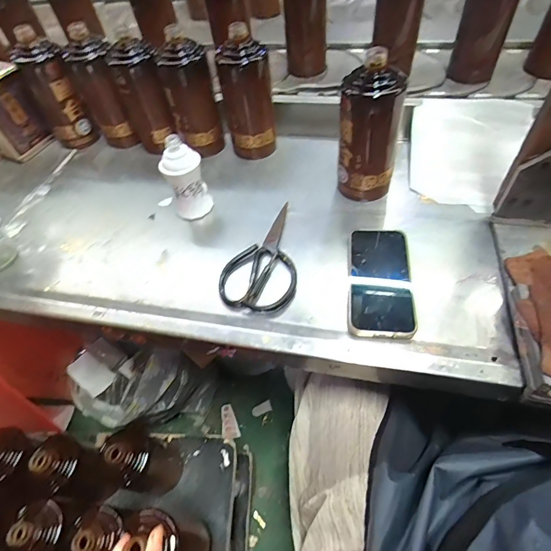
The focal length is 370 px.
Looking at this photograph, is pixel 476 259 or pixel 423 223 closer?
pixel 476 259

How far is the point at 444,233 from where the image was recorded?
495 mm

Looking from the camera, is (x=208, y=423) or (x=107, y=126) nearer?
(x=107, y=126)

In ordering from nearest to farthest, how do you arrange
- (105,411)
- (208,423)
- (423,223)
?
(423,223) < (105,411) < (208,423)

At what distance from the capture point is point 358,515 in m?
0.40

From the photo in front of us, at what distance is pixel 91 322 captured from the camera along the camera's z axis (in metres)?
0.45

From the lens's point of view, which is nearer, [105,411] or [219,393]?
[105,411]

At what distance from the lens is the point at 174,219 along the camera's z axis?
1.863ft

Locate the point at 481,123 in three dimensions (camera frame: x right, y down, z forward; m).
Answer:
(0.325, -0.240, 0.575)

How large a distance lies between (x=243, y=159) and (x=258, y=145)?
0.06 m

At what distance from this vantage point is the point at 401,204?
53.3cm

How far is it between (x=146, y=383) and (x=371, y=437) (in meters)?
0.52

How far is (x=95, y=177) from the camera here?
2.105 feet

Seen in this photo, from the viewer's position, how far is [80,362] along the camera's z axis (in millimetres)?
847

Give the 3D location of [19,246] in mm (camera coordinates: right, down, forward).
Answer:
(-386, -44, 552)

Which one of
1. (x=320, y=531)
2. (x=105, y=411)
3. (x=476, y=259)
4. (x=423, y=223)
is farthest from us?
(x=105, y=411)

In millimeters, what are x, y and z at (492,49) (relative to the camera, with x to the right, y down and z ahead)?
(394, -410, 664)

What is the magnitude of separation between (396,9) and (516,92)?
0.823ft

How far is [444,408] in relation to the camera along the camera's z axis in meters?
0.50

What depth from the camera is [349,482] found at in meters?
0.42

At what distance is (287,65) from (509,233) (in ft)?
1.76

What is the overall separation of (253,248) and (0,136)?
1.694 ft

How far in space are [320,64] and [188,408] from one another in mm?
895
